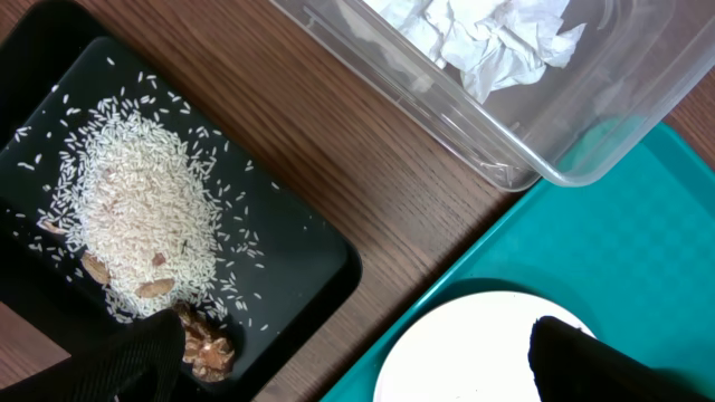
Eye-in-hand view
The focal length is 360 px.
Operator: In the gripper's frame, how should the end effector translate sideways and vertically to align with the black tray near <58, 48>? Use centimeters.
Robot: 21.0 cm left, 5.8 cm up.
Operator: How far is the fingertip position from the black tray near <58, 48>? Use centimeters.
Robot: About 29.6 cm.
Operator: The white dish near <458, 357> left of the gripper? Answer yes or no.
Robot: No.
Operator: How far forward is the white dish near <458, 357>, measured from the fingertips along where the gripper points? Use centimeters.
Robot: About 13.7 cm.
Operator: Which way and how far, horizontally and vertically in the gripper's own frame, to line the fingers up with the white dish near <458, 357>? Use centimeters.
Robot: 8.1 cm right, 16.9 cm down.
